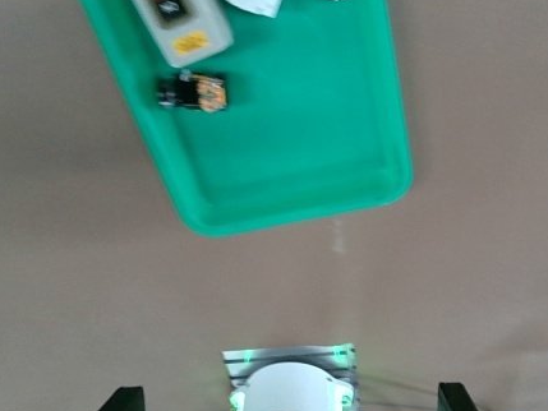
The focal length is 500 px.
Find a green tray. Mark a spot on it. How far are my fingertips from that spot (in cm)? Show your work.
Where the fingertips would meet: pixel (294, 392), depth ≈ 16.4 cm
Green tray: pixel (309, 139), depth ≈ 54.0 cm
Ahead = object depth - fingertip depth = 54.0 - 16.4 = 37.6 cm
Right of the fingertips ≈ -0.7 cm
Down from the fingertips ≈ -13.4 cm
Straight-line distance = sqrt(ahead^2 + right^2 + down^2) = sqrt(37.6^2 + (-0.7)^2 + (-13.4)^2) = 39.9 cm
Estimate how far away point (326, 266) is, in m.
0.639
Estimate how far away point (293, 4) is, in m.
0.463
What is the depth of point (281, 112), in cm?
52.3
